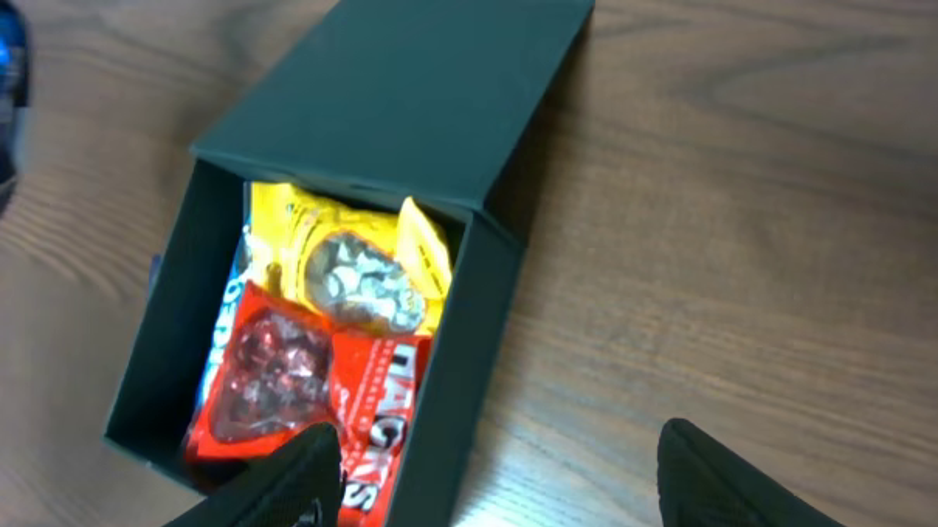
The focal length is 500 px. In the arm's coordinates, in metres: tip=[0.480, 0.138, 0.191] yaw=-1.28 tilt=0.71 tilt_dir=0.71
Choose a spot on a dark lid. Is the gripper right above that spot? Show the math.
Dark lid: at (391, 109)
Where the gripper would land: (610, 411)
Error right in the picture ≈ -0.114 m
Error up in the picture ≈ 0.174 m
Picture right, in the arm's axes = (cos(yaw), sin(yaw)) = (cos(-1.28), sin(-1.28)) = (0.287, -0.958)
Picture up, in the arm's axes = (-sin(yaw), cos(yaw)) = (0.958, 0.287)
Move = error right × picture right + error up × picture up = -0.114 × (0.287, -0.958) + 0.174 × (0.958, 0.287) = (0.134, 0.159) m
Target = tip + move = (0.480, 0.138) + (0.134, 0.159) = (0.614, 0.297) m
Distance to move = √(0.134² + 0.159²) = 0.208 m
Lined up (within 0.02 m)? 0.208 ≥ 0.02, so no
